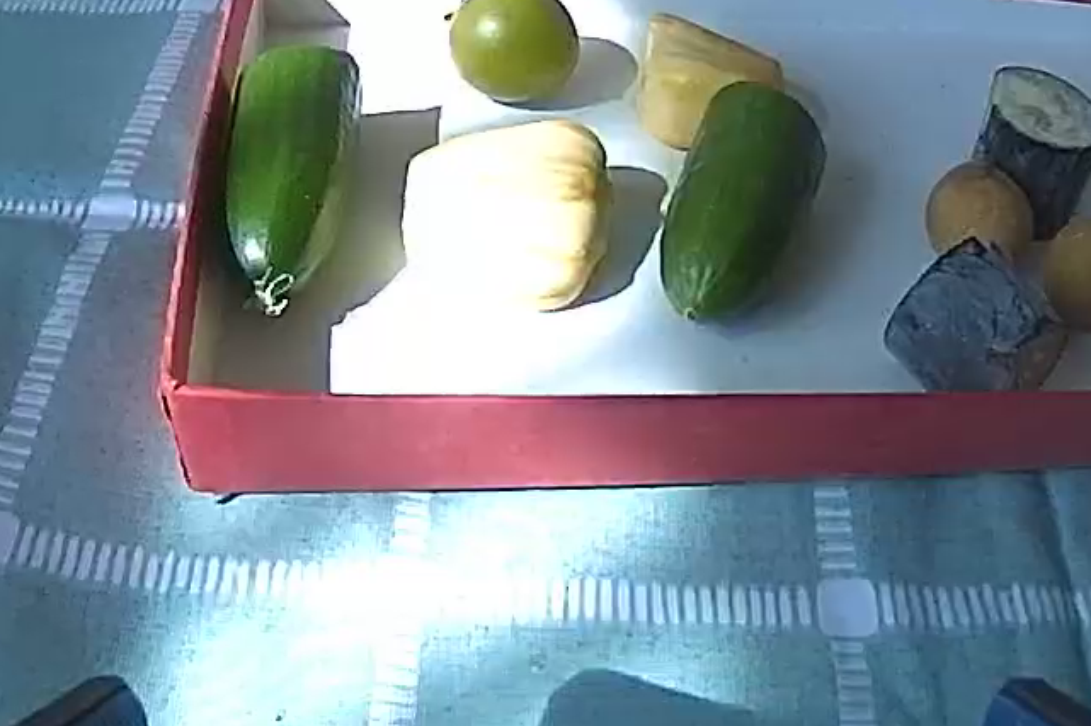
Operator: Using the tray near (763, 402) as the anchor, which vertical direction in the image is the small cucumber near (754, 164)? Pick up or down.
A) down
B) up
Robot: B
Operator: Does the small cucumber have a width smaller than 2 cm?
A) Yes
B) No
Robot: B
